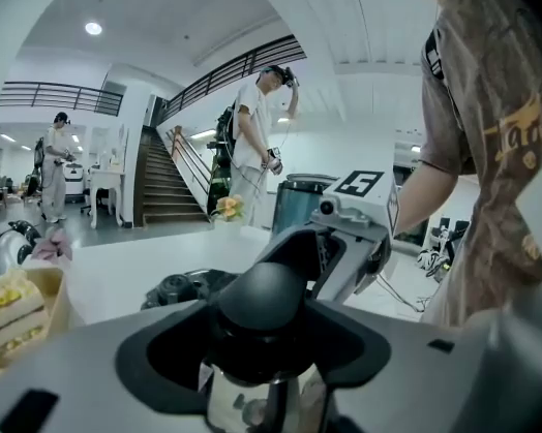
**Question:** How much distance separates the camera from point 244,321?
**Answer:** 8.9 cm

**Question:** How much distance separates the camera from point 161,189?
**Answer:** 264.1 cm

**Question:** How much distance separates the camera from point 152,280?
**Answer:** 21.5 cm

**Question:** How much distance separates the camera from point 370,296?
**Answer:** 28.7 cm

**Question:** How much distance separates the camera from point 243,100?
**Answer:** 89.1 cm

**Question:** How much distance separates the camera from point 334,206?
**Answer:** 18.6 cm

